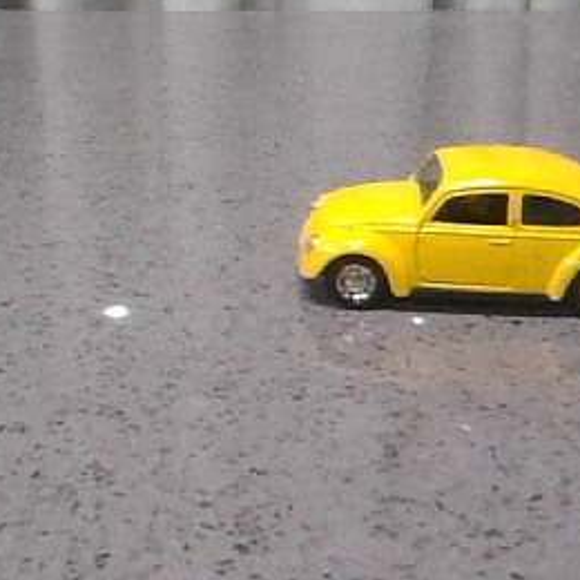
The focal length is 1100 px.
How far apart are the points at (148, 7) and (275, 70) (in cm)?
11.1
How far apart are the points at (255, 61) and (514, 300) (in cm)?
57.2
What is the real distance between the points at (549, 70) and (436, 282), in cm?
51.2
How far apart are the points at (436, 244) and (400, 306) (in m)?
0.021
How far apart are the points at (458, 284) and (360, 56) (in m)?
0.484
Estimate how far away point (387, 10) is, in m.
0.749
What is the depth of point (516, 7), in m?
0.751
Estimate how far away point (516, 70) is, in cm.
76.6
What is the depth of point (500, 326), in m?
0.311
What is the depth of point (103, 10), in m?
0.799
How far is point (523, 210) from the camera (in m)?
0.303
